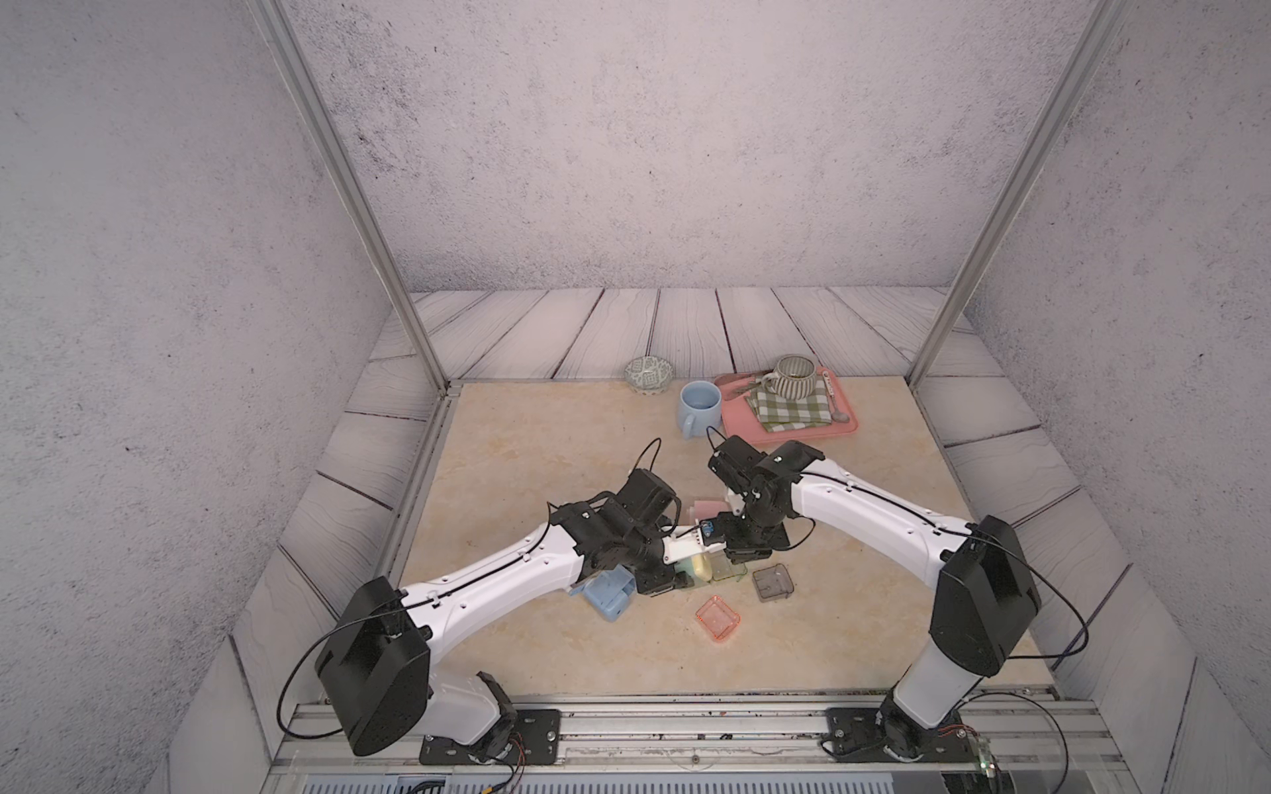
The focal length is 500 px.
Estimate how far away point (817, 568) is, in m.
0.924
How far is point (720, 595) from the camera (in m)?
0.883
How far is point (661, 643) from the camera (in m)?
0.839
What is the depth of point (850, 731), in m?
0.742
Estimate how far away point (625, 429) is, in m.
1.144
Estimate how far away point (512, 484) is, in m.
1.051
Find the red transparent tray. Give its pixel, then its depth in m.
(714, 614), 0.870 m
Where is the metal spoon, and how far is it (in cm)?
(839, 418), 114.4 cm
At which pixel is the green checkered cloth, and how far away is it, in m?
(774, 413), 1.147 m
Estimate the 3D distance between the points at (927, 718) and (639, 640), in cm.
42.5
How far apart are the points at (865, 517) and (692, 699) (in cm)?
47.3
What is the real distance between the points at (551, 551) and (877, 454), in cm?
82.9
